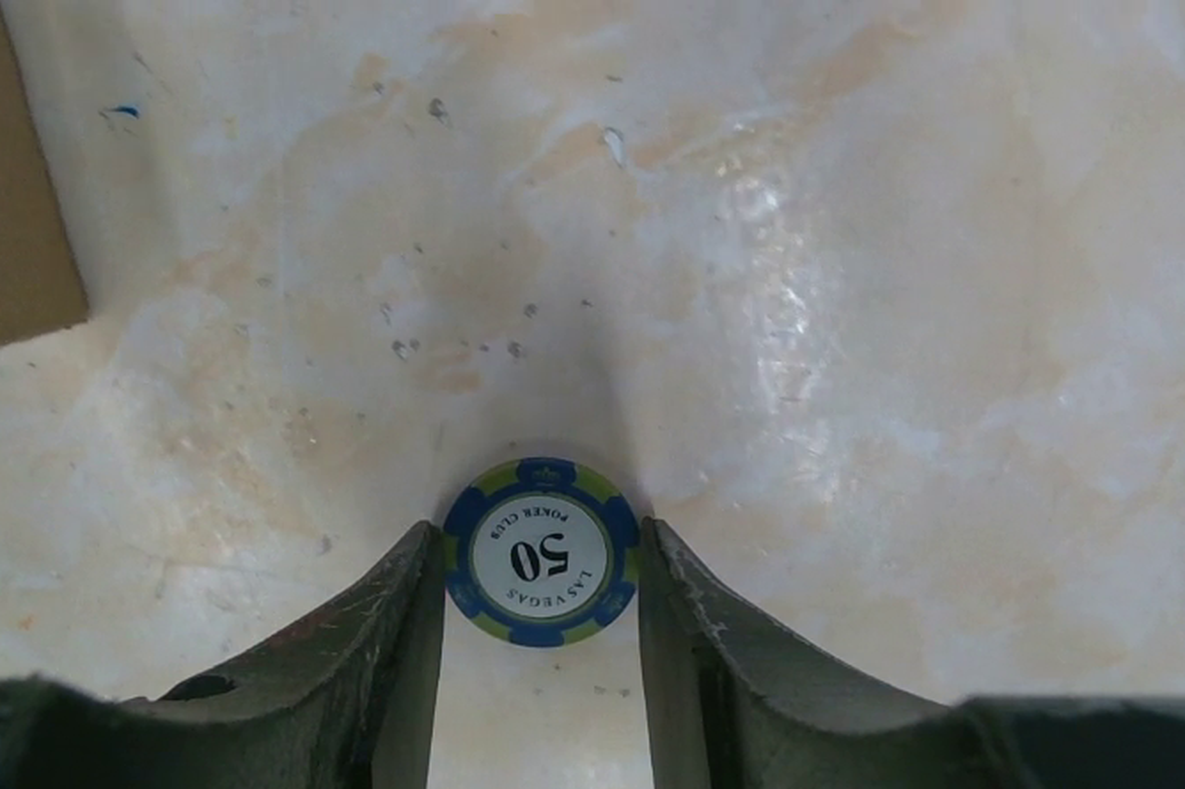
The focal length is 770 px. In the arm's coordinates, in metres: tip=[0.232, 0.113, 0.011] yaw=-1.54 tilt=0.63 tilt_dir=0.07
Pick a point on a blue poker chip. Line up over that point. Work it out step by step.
Blue poker chip: at (541, 523)
Spot straight below the gripper: (546, 536)
Gap right in the picture ~ 0.000 m
Gap up in the picture ~ 0.004 m
Picture right, in the arm's axes = (cos(yaw), sin(yaw)) = (cos(-1.54), sin(-1.54)) = (0.031, -1.000)
Picture up, in the arm's axes = (-sin(yaw), cos(yaw)) = (1.000, 0.031)
Move = gap right * picture right + gap up * picture up = 0.000 * (0.031, -1.000) + 0.004 * (1.000, 0.031) = (0.004, 0.000) m
Target = tip + move = (0.232, 0.113) + (0.004, 0.000) = (0.236, 0.113) m
Distance to move = sqrt(0.004**2 + 0.000**2) = 0.004 m
Lined up already (within 0.02 m)? 0.004 < 0.02, so yes
